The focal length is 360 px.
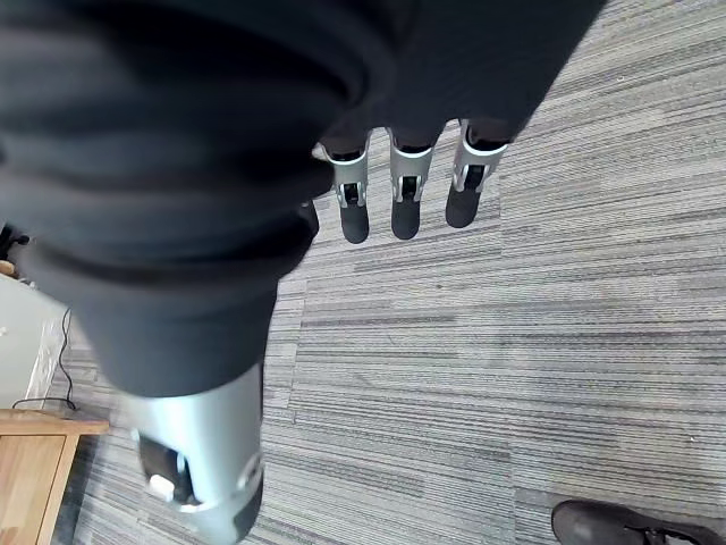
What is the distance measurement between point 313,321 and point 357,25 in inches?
29.40

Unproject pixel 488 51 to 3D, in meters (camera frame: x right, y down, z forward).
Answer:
(0.024, -0.041, 0.062)

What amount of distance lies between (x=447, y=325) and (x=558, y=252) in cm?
20.8

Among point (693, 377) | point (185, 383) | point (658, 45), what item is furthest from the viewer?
point (658, 45)

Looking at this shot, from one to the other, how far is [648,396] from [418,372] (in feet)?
1.041

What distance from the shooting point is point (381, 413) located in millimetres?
644

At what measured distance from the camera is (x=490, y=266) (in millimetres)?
616

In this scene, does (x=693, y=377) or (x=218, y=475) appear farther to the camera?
(x=693, y=377)

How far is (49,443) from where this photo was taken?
929 mm

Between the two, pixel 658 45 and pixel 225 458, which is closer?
pixel 225 458

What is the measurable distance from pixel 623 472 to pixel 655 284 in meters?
0.262

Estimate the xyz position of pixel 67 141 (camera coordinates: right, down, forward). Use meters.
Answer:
(-0.033, -0.018, 0.043)

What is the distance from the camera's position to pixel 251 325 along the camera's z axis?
0.218 feet

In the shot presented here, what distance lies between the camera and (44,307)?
158.5 centimetres

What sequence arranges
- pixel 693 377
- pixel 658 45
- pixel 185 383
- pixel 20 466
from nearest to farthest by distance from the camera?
pixel 185 383, pixel 693 377, pixel 658 45, pixel 20 466

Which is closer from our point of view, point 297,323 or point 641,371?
point 641,371

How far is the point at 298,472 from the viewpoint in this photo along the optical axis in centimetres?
70.0

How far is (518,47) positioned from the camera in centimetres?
6.2

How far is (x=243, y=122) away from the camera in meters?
0.047

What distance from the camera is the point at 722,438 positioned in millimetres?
439

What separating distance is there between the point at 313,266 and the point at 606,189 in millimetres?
565

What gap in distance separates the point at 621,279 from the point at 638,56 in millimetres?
391

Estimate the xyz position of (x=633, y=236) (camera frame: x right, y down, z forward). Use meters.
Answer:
(0.425, -0.078, 0.531)
